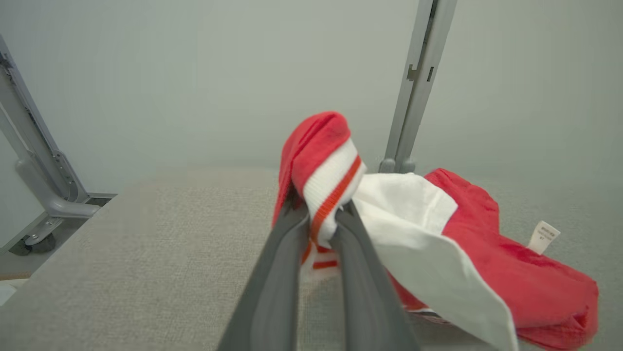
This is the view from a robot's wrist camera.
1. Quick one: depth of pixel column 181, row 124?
Roughly 634 mm from the viewpoint.
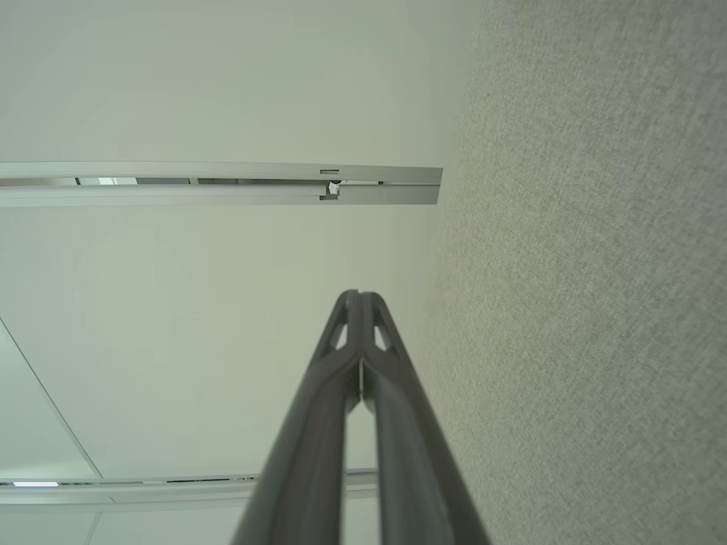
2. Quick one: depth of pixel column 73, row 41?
Roughly 429 mm from the viewpoint.
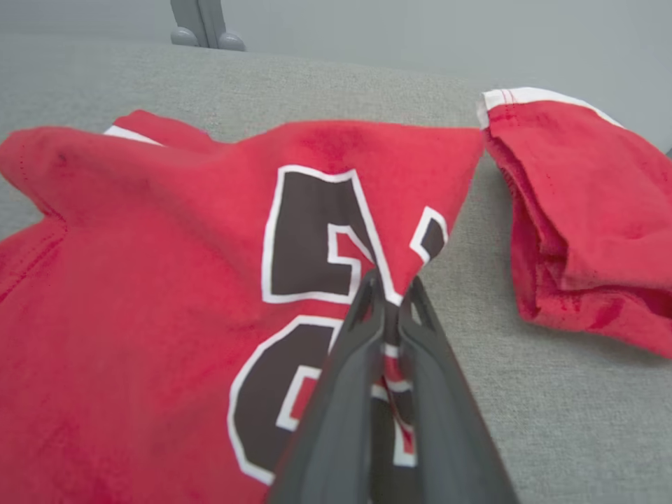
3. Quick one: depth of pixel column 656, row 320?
Roughly 142 mm from the viewpoint.
